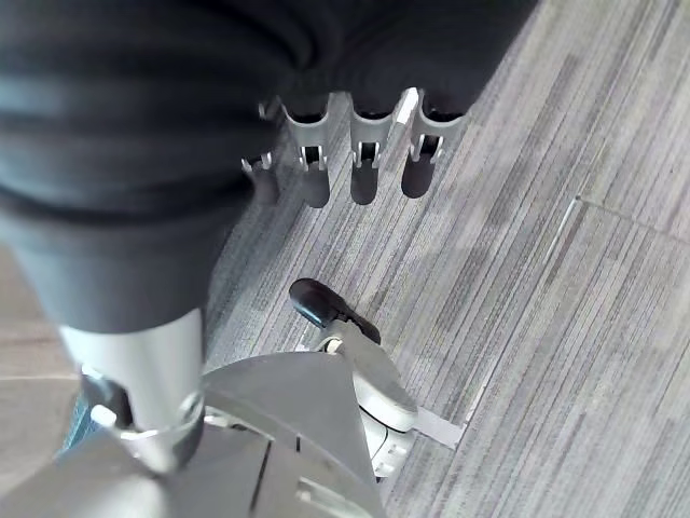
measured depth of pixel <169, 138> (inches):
1.8
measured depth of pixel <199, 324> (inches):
2.7
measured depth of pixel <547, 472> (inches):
23.1
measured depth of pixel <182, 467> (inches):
3.4
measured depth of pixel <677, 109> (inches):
22.2
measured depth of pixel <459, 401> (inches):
23.4
